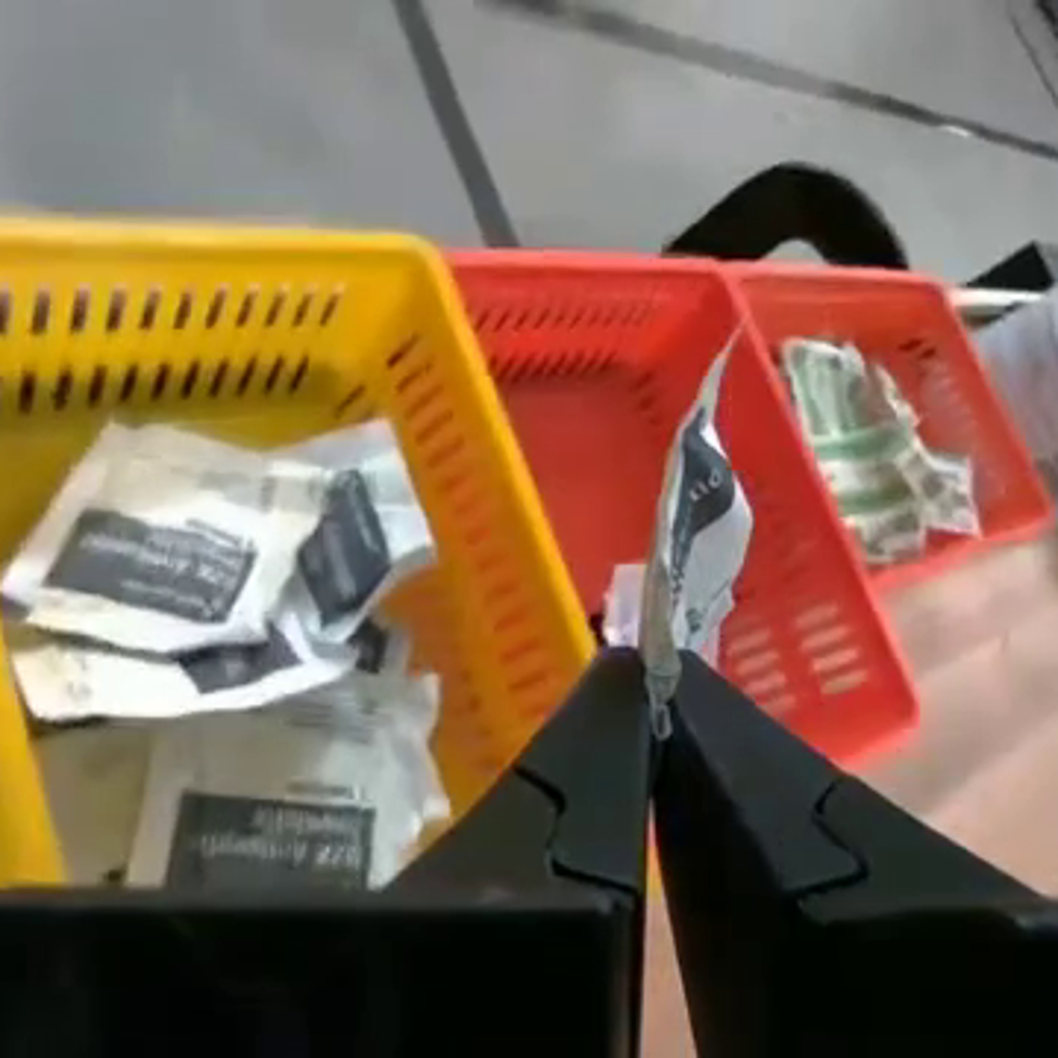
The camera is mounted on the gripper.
Width-wise, the packet at 148,571 comes in at 2 inches.
